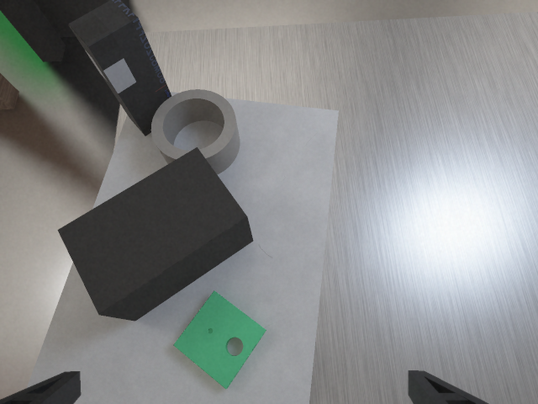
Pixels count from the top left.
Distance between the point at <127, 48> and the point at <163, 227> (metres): 0.19 m
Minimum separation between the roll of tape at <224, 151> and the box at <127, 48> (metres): 0.01 m
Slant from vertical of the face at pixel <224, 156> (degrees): 0°
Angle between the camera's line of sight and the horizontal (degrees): 68°
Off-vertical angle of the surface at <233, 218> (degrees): 89°
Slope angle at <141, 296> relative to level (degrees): 90°
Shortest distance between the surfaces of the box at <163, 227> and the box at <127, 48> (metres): 0.11 m
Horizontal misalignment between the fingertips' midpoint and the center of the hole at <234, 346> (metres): 0.04 m
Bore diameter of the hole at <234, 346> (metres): 0.02 m
